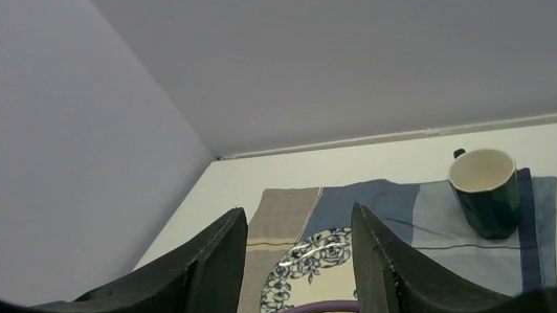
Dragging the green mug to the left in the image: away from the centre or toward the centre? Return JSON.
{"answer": "toward the centre"}
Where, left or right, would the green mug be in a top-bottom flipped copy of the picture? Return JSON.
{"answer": "right"}
